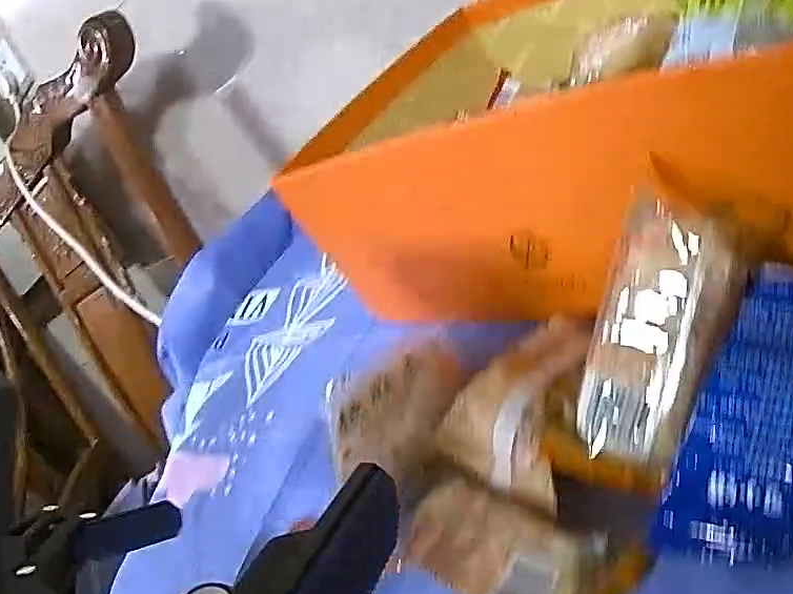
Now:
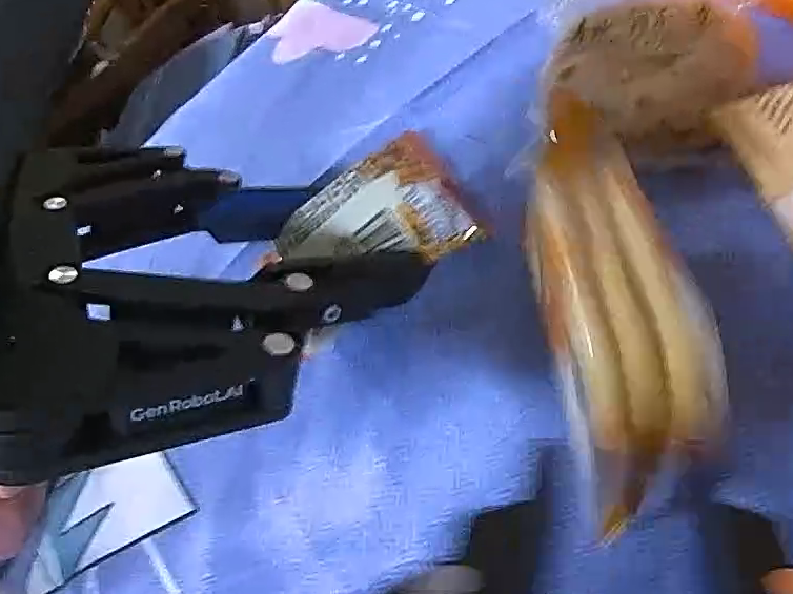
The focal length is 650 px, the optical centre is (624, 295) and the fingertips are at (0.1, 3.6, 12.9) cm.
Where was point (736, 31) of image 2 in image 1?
[437, 362]
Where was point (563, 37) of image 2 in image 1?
[335, 428]
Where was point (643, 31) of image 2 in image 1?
[379, 397]
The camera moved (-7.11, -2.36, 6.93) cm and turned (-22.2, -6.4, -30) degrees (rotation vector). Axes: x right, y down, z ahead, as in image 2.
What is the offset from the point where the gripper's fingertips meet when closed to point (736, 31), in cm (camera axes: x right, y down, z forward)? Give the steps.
Match in image 1: (437, 362)
Lens distortion: too large to triangulate
Depth ~ 21.2 cm
Right of the camera ~ 3.9 cm
Down from the camera ~ -9.3 cm
From the fingertips = (right, down, depth) - fingertips = (3.9, -9.3, 21.2) - (0.1, 3.6, 12.9) = (3.8, -12.9, 8.3) cm
If I closed now, would that point be between the fingertips? no
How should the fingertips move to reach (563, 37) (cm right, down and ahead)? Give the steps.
Match in image 1: (335, 428)
Lens distortion: too large to triangulate
Depth ~ 22.8 cm
Right of the camera ~ -2.3 cm
Down from the camera ~ -9.6 cm
From the fingertips = (right, down, depth) - fingertips = (-2.3, -9.6, 22.8) - (0.1, 3.6, 12.9) = (-2.4, -13.2, 9.9) cm
If I closed now, would that point be between the fingertips? no
